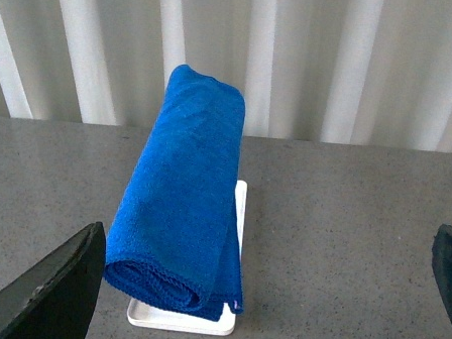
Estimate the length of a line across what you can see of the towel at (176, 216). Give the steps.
True span ≈ 29.0 cm
Edges: (171, 330), (183, 64)
Span in pixels = √((183 - 171)² + (330 - 64)²) = 266 px
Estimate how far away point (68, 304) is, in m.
0.081
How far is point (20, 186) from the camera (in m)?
0.572
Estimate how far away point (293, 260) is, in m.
0.469
